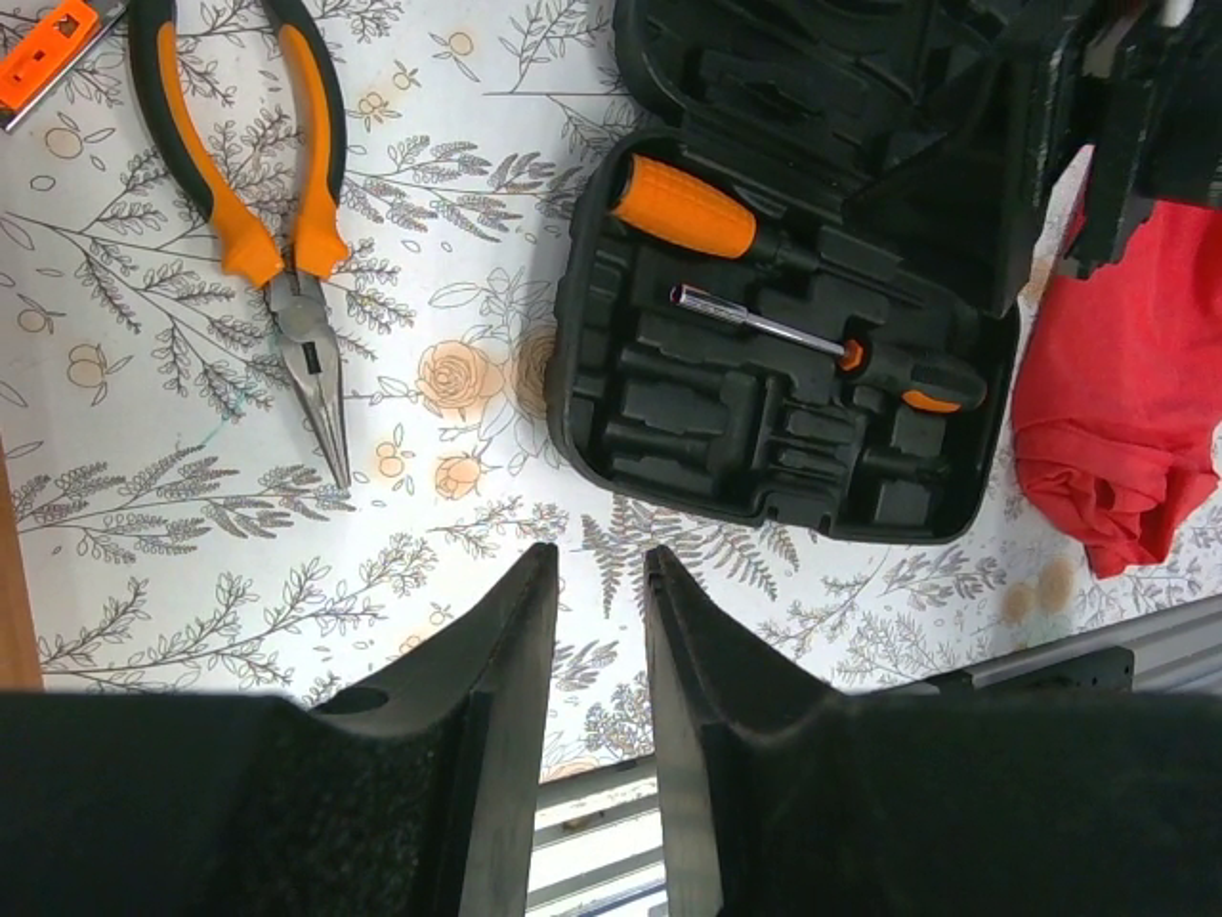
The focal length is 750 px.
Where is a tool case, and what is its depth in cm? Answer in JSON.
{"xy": [795, 104], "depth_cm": 31.7}
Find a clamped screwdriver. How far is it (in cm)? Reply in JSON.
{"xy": [930, 381], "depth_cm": 36.2}
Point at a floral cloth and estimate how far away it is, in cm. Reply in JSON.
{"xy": [197, 553], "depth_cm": 25.3}
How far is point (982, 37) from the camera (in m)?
0.374
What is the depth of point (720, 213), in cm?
29.4
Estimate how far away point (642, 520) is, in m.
0.336
